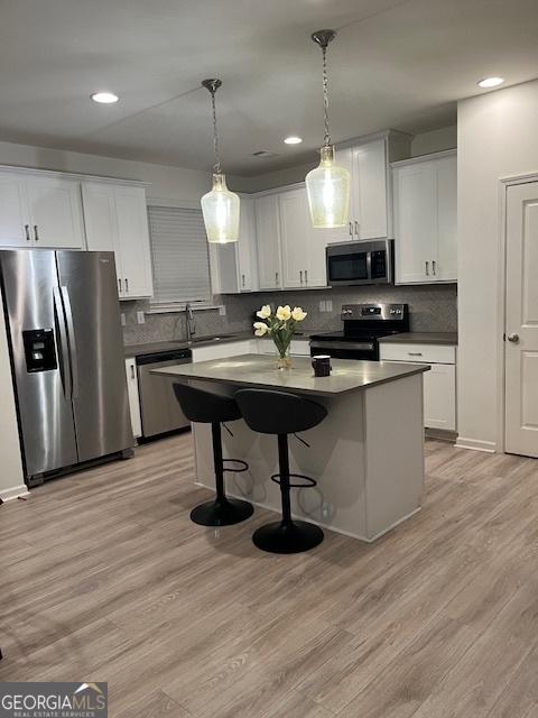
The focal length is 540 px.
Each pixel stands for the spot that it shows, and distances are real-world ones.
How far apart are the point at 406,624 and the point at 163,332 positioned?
162 inches

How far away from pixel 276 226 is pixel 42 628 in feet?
15.1

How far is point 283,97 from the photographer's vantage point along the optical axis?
3.72 metres

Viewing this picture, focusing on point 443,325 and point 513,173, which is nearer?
point 513,173

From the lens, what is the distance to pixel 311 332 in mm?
5934

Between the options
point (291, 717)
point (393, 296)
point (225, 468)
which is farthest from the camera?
point (393, 296)

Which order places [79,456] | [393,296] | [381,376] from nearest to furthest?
[381,376] < [79,456] < [393,296]

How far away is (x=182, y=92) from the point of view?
11.5ft

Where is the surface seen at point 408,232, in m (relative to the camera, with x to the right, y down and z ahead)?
(1.24, -1.12, 4.80)

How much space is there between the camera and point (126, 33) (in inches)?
105

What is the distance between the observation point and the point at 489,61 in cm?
328

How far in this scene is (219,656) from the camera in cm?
209

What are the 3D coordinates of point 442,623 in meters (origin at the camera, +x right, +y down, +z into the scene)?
(0.71, 1.08, 2.21)

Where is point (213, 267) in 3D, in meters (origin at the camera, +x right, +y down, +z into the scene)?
(-0.63, -1.03, 6.10)

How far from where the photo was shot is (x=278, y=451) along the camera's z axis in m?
3.04

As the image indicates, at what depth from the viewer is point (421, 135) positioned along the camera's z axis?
4.95 m

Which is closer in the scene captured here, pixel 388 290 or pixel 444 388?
pixel 444 388

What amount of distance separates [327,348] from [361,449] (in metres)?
2.45

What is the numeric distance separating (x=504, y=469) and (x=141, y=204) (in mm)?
3916

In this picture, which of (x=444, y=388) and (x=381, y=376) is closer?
(x=381, y=376)

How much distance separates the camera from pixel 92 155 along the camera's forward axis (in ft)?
16.5

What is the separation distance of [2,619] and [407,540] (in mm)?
2014

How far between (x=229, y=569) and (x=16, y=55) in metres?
2.91
